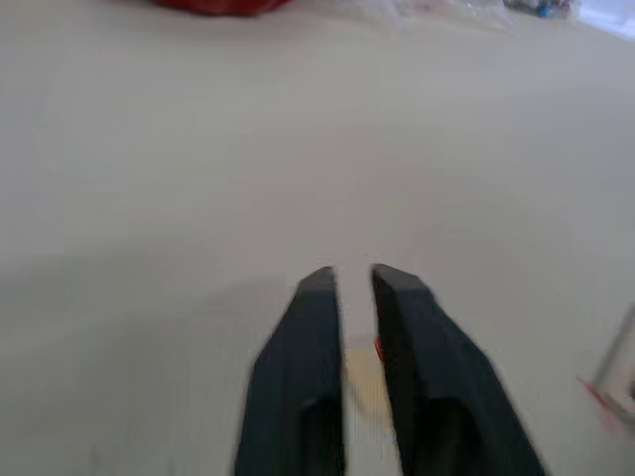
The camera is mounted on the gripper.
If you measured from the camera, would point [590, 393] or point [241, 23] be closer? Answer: Point [590, 393] is nearer the lens.
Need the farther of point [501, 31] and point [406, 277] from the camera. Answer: Point [501, 31].
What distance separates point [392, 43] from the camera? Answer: The camera is 0.404 m from point [392, 43].
